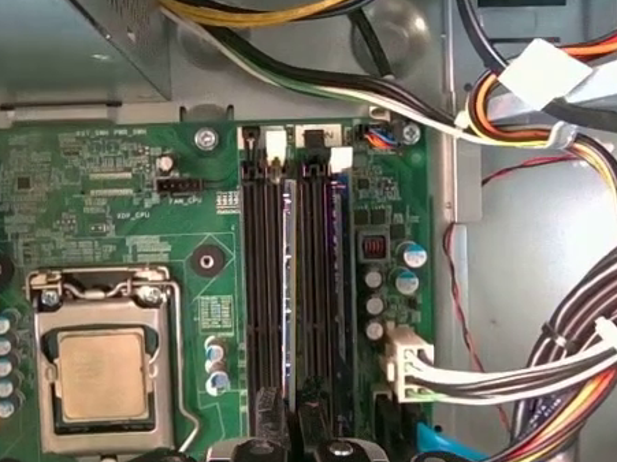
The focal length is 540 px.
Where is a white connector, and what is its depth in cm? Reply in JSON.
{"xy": [405, 347], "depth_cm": 17.5}
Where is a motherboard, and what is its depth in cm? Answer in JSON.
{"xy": [56, 302], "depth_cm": 19.1}
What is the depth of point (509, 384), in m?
0.152
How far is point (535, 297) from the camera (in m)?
0.215
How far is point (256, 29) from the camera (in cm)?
20.2
